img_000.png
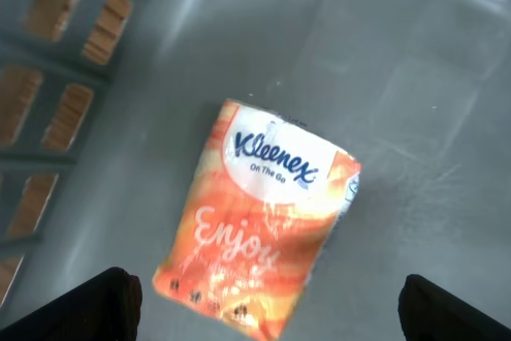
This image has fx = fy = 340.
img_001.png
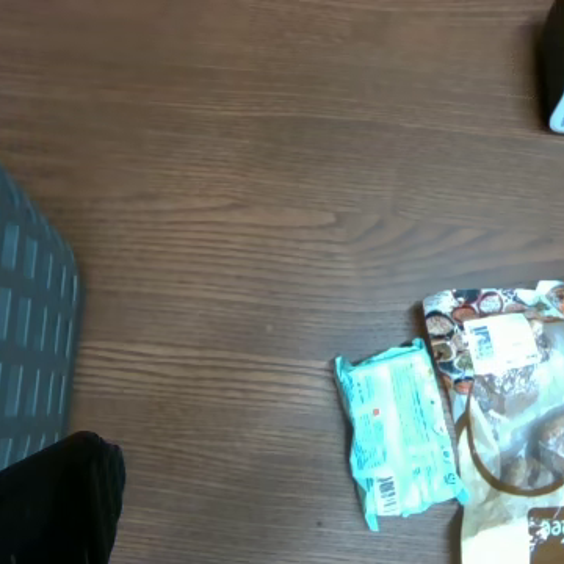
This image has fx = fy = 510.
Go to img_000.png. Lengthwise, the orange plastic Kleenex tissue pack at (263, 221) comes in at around 73 millimetres.
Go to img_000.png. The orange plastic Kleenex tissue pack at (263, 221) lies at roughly 112 millimetres from the camera.
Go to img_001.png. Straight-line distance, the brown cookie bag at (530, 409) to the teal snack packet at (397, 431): 99 millimetres.
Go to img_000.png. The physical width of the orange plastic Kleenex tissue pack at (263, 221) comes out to 49 millimetres.
